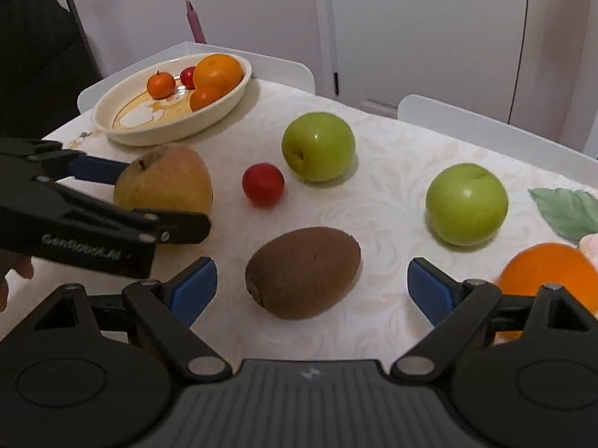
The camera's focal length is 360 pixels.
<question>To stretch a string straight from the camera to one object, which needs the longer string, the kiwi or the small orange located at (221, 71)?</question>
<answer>the small orange</answer>
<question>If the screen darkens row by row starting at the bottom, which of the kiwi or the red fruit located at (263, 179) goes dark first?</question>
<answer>the kiwi</answer>
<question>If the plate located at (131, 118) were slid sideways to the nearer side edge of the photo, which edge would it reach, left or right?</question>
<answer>left</answer>
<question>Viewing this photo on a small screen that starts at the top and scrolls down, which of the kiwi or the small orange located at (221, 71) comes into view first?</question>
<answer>the small orange</answer>
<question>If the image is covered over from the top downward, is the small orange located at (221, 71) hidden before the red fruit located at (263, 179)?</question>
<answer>yes</answer>
